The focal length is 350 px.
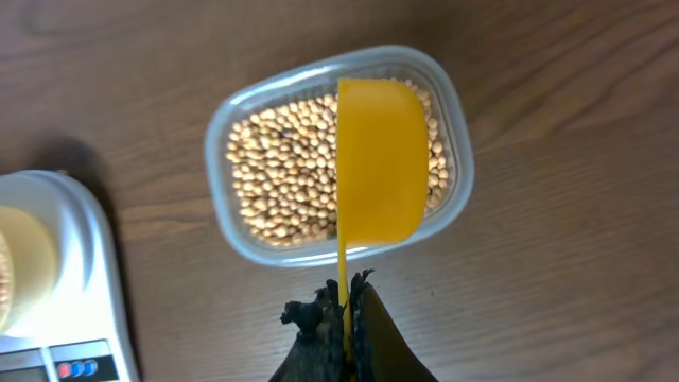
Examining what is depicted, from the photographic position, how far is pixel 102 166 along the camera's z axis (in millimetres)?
326

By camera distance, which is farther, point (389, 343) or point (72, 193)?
point (72, 193)

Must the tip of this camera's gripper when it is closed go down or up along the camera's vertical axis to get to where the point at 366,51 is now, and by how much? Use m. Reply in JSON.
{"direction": "up", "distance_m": 0.117}

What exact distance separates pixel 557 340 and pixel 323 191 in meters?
0.20

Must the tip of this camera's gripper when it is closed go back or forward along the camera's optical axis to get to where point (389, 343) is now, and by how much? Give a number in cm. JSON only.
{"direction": "back", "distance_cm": 3.0}

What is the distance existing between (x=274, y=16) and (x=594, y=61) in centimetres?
25.2

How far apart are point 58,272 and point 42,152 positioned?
0.438 ft

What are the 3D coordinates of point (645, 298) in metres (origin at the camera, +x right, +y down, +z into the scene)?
(0.216, 0.076, 0.238)

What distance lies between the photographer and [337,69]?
21.0 centimetres

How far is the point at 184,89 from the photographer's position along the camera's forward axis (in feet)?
1.02

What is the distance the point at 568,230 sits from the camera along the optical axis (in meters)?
0.25

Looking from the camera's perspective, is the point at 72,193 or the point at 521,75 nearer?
the point at 521,75

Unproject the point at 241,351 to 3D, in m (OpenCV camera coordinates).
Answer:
(-0.082, 0.141, 0.296)

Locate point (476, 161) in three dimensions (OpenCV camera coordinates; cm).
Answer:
(10.7, -2.1, 26.1)

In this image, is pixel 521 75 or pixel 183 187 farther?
pixel 183 187

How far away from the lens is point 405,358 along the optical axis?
6.1 cm

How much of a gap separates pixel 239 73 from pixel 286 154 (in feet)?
0.38

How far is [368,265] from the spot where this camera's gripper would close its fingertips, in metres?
0.18

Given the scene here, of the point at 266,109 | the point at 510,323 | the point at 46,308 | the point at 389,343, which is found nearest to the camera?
the point at 389,343

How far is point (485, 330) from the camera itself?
0.846 feet

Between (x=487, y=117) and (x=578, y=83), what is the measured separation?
6.7 cm

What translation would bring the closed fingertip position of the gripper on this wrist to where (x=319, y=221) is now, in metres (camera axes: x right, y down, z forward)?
(-0.011, -0.013, 0.135)

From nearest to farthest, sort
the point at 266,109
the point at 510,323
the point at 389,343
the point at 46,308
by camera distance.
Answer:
the point at 389,343
the point at 266,109
the point at 510,323
the point at 46,308

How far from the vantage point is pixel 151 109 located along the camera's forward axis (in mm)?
318

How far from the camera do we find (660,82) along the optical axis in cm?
23.9

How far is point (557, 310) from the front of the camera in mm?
248

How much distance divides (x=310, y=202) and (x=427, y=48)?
15.4cm
